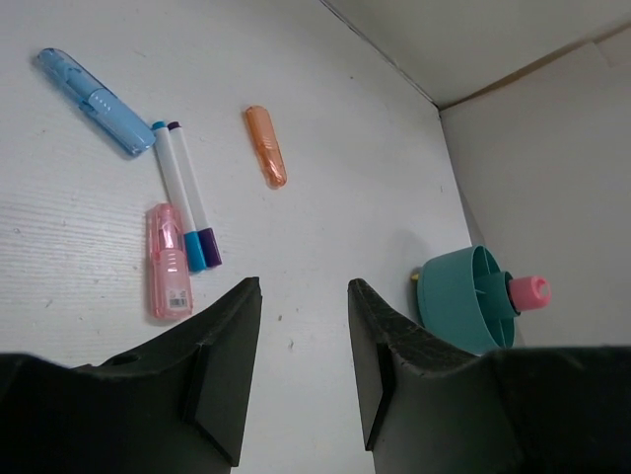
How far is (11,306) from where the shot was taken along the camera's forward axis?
20.7 centimetres

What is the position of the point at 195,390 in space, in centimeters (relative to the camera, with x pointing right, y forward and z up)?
(-2.3, 7.1, -2.7)

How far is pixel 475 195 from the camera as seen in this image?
916mm

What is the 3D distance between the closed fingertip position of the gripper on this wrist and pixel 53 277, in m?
0.169

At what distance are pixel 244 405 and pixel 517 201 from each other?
886 millimetres

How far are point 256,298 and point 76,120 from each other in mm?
214

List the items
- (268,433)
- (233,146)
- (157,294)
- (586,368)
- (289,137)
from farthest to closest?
(289,137)
(233,146)
(268,433)
(157,294)
(586,368)

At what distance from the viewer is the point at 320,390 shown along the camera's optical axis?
0.366 m

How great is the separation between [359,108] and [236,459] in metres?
0.560

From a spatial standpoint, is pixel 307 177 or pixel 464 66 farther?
pixel 464 66

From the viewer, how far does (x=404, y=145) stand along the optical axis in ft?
2.256

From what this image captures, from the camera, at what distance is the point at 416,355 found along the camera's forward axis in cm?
7.5

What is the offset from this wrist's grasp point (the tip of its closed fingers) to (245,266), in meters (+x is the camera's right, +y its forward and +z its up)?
(-0.057, 0.189, -0.004)

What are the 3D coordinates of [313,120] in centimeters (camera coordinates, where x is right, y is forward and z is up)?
(-0.7, 48.3, 15.2)

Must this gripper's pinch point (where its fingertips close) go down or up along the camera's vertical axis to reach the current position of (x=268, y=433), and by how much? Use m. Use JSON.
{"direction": "down", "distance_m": 0.137}

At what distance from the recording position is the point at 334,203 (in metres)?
0.469

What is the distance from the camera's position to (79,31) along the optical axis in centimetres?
28.1

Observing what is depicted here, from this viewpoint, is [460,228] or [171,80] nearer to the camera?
[171,80]

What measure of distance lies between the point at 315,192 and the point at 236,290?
0.328 m

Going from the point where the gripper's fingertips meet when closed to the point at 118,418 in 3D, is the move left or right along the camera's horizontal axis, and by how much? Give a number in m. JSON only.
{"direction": "left", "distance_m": 0.020}

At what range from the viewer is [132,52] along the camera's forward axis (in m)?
0.310

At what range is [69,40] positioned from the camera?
0.273 meters

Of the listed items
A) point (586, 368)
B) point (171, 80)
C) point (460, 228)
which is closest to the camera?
point (586, 368)

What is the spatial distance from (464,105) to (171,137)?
0.860 metres

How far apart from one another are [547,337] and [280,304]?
26.51 inches

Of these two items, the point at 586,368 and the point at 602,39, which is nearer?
the point at 586,368

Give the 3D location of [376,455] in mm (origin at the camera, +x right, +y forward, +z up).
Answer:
(12, 81, -45)
